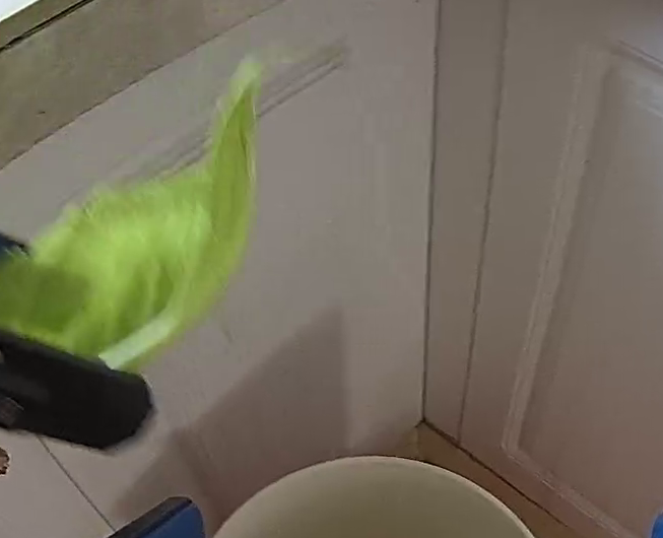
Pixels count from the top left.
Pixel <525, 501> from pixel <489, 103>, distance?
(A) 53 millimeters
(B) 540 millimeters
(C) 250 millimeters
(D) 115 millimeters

(B)

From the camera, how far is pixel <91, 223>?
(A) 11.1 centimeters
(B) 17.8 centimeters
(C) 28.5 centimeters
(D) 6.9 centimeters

(B)

